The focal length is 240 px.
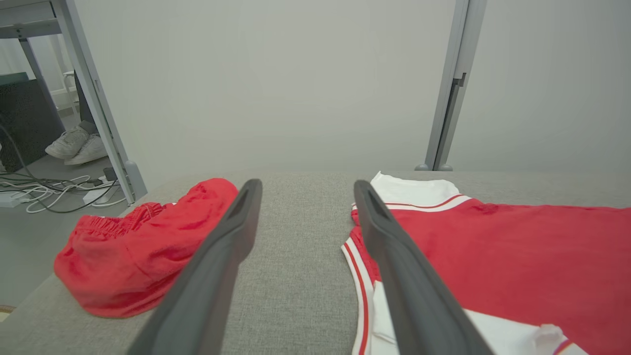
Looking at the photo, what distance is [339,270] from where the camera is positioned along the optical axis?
0.24 metres

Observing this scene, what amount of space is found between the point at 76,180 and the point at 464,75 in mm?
1751

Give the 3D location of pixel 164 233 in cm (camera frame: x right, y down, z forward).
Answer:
(-14.3, 5.9, 22.6)

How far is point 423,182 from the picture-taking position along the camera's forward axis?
1.283ft

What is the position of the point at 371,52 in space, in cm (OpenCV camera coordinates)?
(14.1, -29.8, 59.8)

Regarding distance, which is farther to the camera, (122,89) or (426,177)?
(122,89)

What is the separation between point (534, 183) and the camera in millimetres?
384

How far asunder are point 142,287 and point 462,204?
36.2 cm

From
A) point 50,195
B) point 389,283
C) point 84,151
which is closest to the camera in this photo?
point 389,283

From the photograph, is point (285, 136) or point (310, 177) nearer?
point (310, 177)

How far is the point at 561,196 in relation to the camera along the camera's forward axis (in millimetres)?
342

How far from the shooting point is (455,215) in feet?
1.00

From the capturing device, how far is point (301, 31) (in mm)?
589

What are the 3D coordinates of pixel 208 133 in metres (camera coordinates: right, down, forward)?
(-0.329, -0.118, 0.742)

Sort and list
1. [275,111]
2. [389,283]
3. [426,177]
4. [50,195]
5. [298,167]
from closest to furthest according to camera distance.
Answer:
[389,283] < [426,177] < [275,111] < [298,167] < [50,195]

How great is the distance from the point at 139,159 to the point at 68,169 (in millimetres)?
966

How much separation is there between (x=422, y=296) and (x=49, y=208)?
155.3 cm

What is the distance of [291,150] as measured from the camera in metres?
0.75

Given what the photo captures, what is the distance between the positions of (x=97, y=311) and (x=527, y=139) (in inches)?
37.18

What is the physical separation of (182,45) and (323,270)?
26.82 inches

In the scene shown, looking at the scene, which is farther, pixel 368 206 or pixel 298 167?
pixel 298 167

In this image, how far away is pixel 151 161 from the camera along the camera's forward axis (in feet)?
2.66

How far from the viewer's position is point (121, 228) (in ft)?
0.85
